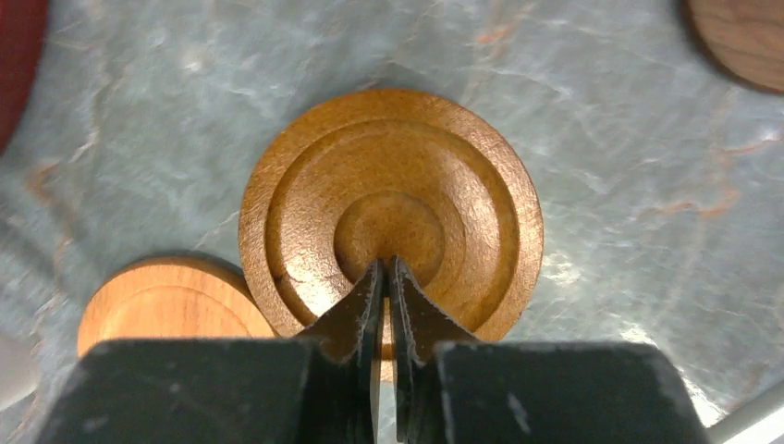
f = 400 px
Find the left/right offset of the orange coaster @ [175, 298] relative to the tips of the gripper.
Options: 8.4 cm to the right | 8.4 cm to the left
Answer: 8.4 cm to the left
